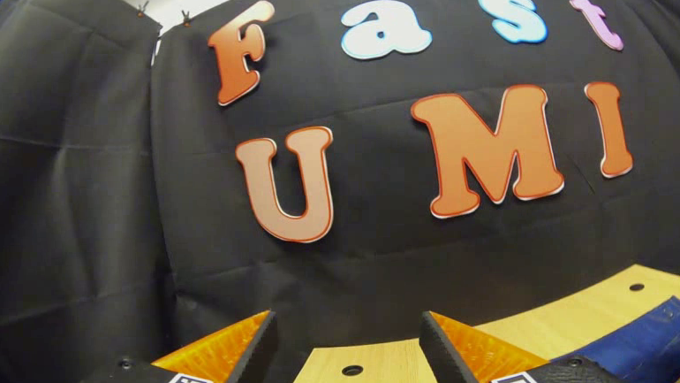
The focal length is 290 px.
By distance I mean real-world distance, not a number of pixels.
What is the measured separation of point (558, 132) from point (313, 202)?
767 mm

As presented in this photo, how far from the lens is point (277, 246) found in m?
0.819

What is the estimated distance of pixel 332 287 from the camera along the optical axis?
0.767 meters

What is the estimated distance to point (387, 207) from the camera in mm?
744

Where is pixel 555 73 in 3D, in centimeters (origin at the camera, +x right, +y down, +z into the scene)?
(67.7, -42.5, 62.3)

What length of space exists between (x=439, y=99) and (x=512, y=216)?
41.3 centimetres

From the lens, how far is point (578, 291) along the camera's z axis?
62.6 centimetres

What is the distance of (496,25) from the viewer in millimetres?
644

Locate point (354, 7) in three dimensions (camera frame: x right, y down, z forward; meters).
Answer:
(0.043, -0.684, 0.743)

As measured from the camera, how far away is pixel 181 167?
2.854 ft

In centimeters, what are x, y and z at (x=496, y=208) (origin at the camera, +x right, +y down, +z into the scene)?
(42.2, 5.1, 67.7)

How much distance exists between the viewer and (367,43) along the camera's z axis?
0.735 metres

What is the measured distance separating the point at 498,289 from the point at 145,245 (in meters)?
1.155

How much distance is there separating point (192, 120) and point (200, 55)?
32.1cm

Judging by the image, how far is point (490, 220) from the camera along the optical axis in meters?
0.683

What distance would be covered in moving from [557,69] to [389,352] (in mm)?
1122

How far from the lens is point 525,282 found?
664 mm

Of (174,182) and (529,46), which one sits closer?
(529,46)

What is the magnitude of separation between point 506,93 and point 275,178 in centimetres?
72.6
